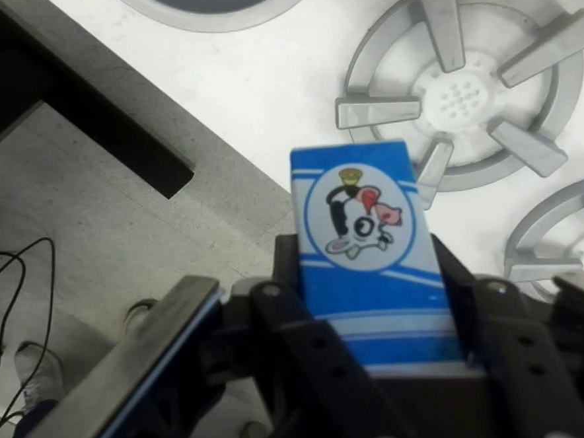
- If I'm looking through this camera, how far away is the burner at (450, 52)? (in millimetres)
- 261 mm.
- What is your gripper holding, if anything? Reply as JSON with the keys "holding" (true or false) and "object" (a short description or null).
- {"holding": true, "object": "blue and white box with a cartoon animal on it"}
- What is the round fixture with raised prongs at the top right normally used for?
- It is a stove burner, used for heating pots and pans.
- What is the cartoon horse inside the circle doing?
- It's a cartoon cow, not a horse.
